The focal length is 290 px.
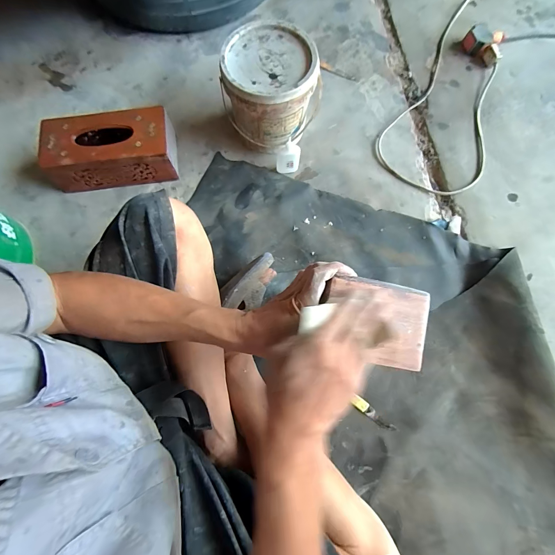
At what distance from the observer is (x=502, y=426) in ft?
1.732

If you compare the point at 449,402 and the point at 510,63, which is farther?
the point at 510,63

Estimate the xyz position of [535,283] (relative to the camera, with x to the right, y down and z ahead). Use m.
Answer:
(0.560, 0.014, 0.619)

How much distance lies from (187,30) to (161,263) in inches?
29.73

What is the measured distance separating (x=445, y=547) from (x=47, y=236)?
0.969 metres

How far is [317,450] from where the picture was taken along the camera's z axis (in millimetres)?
252

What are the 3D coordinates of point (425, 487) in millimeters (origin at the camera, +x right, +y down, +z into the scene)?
(258, 364, 496)

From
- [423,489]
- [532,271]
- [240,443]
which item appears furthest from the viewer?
[532,271]

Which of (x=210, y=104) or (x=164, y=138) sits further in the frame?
(x=210, y=104)

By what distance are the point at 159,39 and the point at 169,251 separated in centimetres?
72.7

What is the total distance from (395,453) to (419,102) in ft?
2.701

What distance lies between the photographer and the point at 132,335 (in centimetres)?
34.9

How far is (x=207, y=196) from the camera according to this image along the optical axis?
0.663 meters

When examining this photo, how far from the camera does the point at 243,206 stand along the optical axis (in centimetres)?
65.2

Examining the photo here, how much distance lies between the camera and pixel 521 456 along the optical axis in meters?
0.511

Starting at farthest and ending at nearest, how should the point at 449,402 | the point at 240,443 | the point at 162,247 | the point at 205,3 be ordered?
the point at 205,3 > the point at 449,402 > the point at 240,443 > the point at 162,247

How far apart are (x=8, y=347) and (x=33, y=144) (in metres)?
0.693

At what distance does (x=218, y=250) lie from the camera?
61.8 centimetres

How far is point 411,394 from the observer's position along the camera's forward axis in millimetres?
546

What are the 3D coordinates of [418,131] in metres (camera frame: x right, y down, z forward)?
(0.367, -0.380, 0.741)

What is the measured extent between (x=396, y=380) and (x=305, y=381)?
373 millimetres

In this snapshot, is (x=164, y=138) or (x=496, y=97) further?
(x=496, y=97)

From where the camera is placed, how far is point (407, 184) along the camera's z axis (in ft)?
2.240
